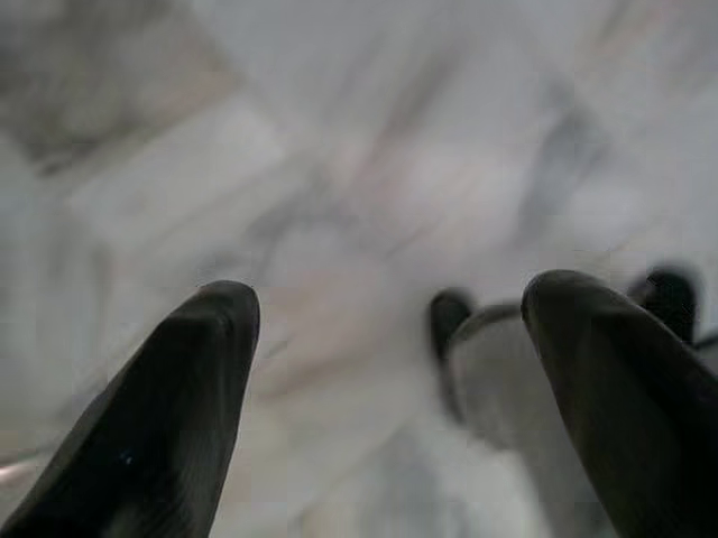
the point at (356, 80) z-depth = 61 cm
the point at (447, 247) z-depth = 62 cm
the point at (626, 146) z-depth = 60 cm
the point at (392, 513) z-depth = 67 cm
